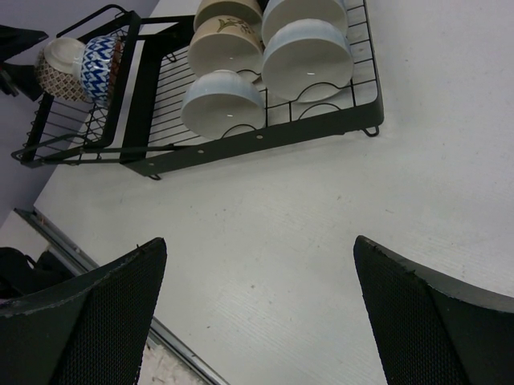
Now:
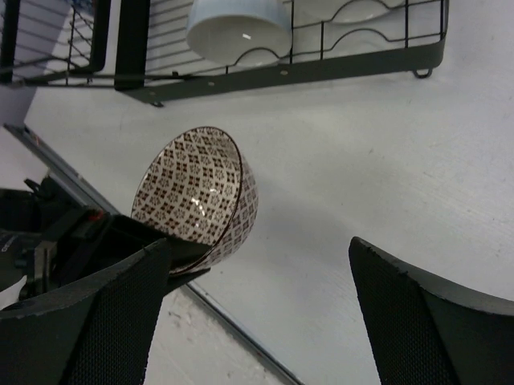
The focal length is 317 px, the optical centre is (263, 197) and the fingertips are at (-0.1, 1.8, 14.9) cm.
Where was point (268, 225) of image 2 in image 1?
[253, 275]
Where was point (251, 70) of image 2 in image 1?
[233, 136]
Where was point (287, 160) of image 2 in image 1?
[268, 214]
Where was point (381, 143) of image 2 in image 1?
[346, 190]
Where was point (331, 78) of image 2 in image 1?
[299, 140]
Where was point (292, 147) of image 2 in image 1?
[271, 201]
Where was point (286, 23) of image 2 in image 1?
[261, 103]
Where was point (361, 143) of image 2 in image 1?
[329, 191]
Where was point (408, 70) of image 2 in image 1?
[360, 129]
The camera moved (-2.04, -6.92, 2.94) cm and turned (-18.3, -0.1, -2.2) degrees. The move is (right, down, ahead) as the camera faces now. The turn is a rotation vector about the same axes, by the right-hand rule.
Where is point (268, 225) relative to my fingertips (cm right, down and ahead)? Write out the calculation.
Match in image 1: (253, 275)
Lens distortion: small
Without the rotation = (253, 275) rotated by (18.3, 0.1, 2.2) degrees = (253, 172)
Parallax in y = 172 - 225 = -53 px
Pixels from centre = 172 - 197 = -25 px
Depth = (focal length * move down - pixels from centre * move ahead) / parallax = (317 * (-6.92) - (-25) * 2.94) / (-53) = (-2193.64 - (-73.5)) / (-53) = -2120.14 / (-53) = 40.0 cm
Right of the camera = (x - centre x) * depth / focal length = (268 - 263) * 40.0 / 317 = 0.6 cm
Down from the camera = (y - centre y) * depth / focal length = (225 - 197) * 40.0 / 317 = 3.5 cm
From the fingertips = (right, down, depth) - fingertips = (0.6, 3.5, 40.0) - (-0.1, 1.8, 14.9) = (0.7, 1.7, 25.1) cm
Is that point where the fingertips would close? no
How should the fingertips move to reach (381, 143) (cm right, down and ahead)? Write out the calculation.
Match in image 1: (346, 190)
Lens distortion: small
Without the rotation = (346, 190) rotated by (18.3, 0.1, 2.2) degrees = (354, 88)
Parallax in y = 88 - 143 = -55 px
Pixels from centre = 88 - 197 = -109 px
Depth = (focal length * move down - pixels from centre * move ahead) / parallax = (317 * (-6.92) - (-109) * 2.94) / (-55) = (-2193.64 - (-320.46)) / (-55) = -1873.18 / (-55) = 34.1 cm
Right of the camera = (x - centre x) * depth / focal length = (381 - 263) * 34.1 / 317 = 12.7 cm
Down from the camera = (y - centre y) * depth / focal length = (143 - 197) * 34.1 / 317 = -5.8 cm
From the fingertips = (right, down, depth) - fingertips = (12.7, -5.8, 34.1) - (-0.1, 1.8, 14.9) = (12.8, -7.6, 19.2) cm
Is that point where the fingertips would close? no
